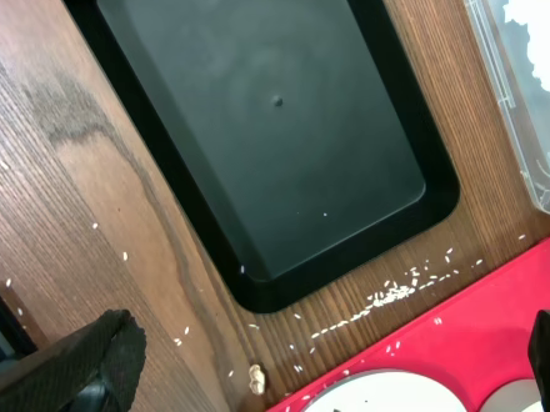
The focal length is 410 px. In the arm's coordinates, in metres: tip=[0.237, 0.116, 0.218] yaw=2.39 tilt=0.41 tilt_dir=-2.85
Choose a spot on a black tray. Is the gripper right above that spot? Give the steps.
Black tray: pixel (249, 49)
Where the gripper would land: (273, 200)
Error right in the picture ≈ -0.017 m
Error up in the picture ≈ 0.115 m
Picture right, in the arm's axes = (cos(yaw), sin(yaw)) = (cos(2.39), sin(2.39)) = (-0.731, 0.683)
Picture up, in the arm's axes = (-sin(yaw), cos(yaw)) = (-0.683, -0.731)
Move = error right × picture right + error up × picture up = -0.017 × (-0.731, 0.683) + 0.115 × (-0.683, -0.731) = (-0.066, -0.096) m
Target = tip + move = (0.237, 0.116) + (-0.066, -0.096) = (0.171, 0.020) m
Length of the move = √((-0.066)² + (-0.096)²) = 0.116 m
Lined up (within 0.02 m)? 0.116 ≥ 0.02, so no
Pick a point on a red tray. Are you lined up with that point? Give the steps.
Red tray: pixel (463, 345)
Where the gripper would land: (273, 200)
Error right in the picture ≈ 0.171 m
Error up in the picture ≈ -0.139 m
Picture right, in the arm's axes = (cos(yaw), sin(yaw)) = (cos(2.39), sin(2.39)) = (-0.731, 0.683)
Picture up, in the arm's axes = (-sin(yaw), cos(yaw)) = (-0.683, -0.731)
Move = error right × picture right + error up × picture up = 0.171 × (-0.731, 0.683) + (-0.139) × (-0.683, -0.731) = (-0.030, 0.218) m
Target = tip + move = (0.237, 0.116) + (-0.030, 0.218) = (0.207, 0.334) m
Length of the move = √((-0.030)² + 0.218²) = 0.220 m
Lined up (within 0.02 m)? 0.220 ≥ 0.02, so no
